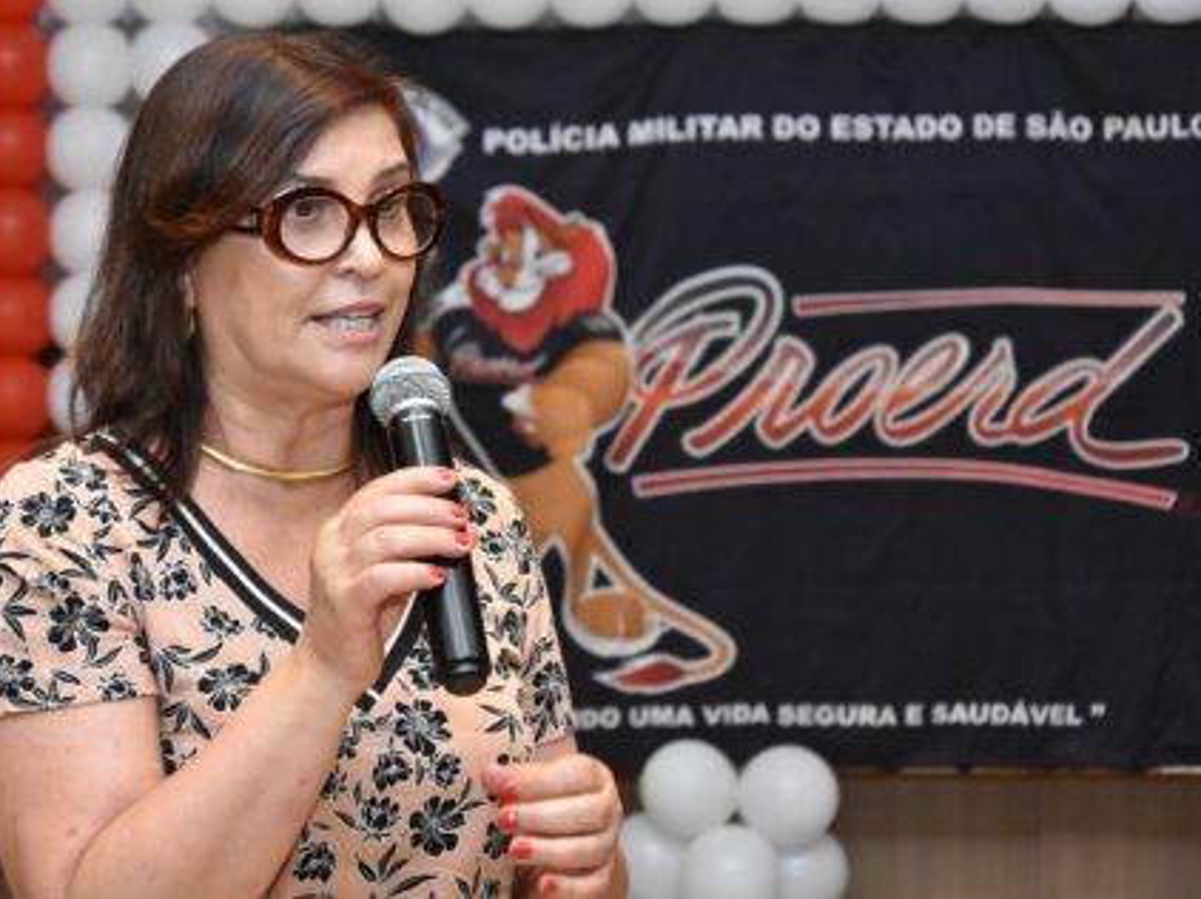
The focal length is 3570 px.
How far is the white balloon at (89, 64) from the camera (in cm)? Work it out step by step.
Endpoints: (47, 64), (131, 64)
Physical size ~ 13.2 cm
Size in pixels = 131 - 47 = 84 px
Depth = focal length * physical size / size in pixels = 3570 * 13.2 / 84 = 561.0 cm
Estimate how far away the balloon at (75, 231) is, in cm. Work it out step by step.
Endpoints: (79, 191), (79, 272)
Physical size ~ 9.3 cm
Size in pixels = 272 - 191 = 81 px
Depth = focal length * physical size / size in pixels = 3570 * 9.3 / 81 = 409.9 cm
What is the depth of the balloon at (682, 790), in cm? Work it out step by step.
Endpoints: (688, 739), (688, 841)
Physical size ~ 14.6 cm
Size in pixels = 841 - 739 = 102 px
Depth = focal length * physical size / size in pixels = 3570 * 14.6 / 102 = 511.0 cm
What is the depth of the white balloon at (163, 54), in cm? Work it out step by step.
Endpoints: (133, 89), (202, 27)
Physical size ~ 11.9 cm
Size in pixels = sqrt((202 - 133)**2 + (89 - 27)**2) = 93 px
Depth = focal length * physical size / size in pixels = 3570 * 11.9 / 93 = 456.8 cm
